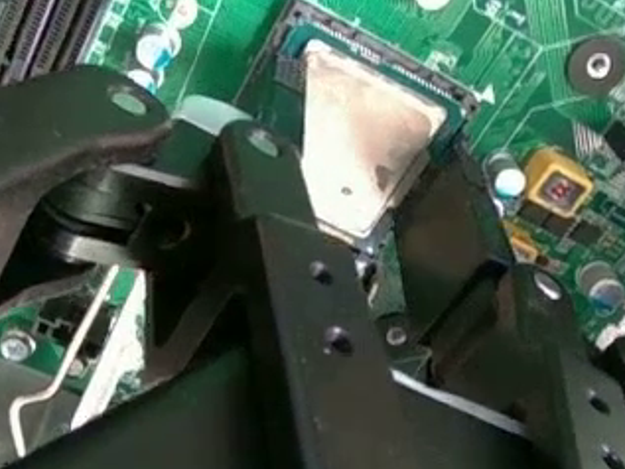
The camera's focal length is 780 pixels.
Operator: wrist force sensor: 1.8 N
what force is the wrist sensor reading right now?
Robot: 1.8 N
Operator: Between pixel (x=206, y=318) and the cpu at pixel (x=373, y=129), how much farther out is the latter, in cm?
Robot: 5.0
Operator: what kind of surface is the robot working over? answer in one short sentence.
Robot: it's working over a computer circuit board.
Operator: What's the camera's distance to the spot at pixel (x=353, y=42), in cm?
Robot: 14.4
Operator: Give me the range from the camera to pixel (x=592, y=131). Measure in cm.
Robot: 15.7
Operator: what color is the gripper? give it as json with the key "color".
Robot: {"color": "black"}
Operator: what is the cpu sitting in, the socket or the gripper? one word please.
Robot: socket
